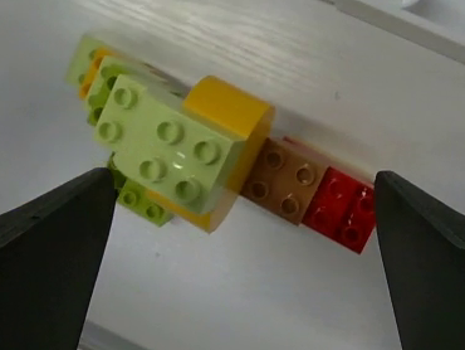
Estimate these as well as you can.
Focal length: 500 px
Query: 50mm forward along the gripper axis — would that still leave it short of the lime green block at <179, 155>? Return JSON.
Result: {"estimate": false}
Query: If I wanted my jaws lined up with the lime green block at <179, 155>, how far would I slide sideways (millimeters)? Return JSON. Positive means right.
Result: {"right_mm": -24}
